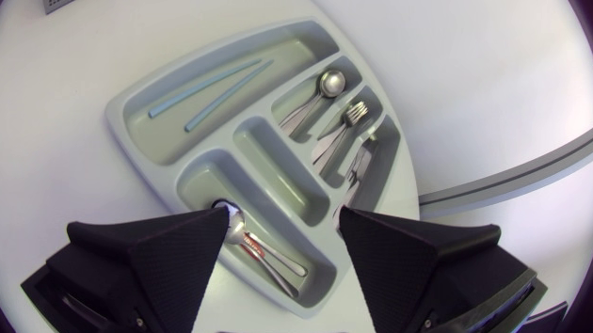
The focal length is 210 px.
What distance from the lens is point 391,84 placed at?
55.9 cm

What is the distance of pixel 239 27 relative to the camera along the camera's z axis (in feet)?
0.898

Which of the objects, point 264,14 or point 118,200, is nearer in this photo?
point 118,200

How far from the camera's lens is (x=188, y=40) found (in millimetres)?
215

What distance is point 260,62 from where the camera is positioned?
0.278 metres

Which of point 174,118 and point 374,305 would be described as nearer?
point 374,305

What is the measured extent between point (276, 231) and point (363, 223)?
0.468 feet

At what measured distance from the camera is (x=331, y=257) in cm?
21.0

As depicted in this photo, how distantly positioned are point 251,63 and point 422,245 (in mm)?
289

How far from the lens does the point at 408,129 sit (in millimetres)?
627

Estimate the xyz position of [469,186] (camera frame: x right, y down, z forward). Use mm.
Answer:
(428, 56, 401)

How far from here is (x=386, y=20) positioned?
43.5 centimetres

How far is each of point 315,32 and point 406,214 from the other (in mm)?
411

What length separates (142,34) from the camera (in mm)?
174

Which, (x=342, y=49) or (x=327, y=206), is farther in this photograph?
(x=342, y=49)

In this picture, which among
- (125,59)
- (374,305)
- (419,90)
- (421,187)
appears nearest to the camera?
(374,305)

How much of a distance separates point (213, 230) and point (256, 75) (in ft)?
0.770

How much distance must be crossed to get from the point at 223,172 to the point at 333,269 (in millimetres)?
154

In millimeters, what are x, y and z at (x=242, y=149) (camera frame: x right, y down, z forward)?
(-55, -18, 213)

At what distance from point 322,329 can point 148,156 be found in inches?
11.31

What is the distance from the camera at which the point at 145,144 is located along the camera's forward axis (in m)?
0.162

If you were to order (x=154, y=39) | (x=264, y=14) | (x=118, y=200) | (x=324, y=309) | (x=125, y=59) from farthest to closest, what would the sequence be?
(x=264, y=14)
(x=324, y=309)
(x=154, y=39)
(x=125, y=59)
(x=118, y=200)

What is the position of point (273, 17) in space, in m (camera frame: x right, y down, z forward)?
(-0.041, -0.282, 0.333)
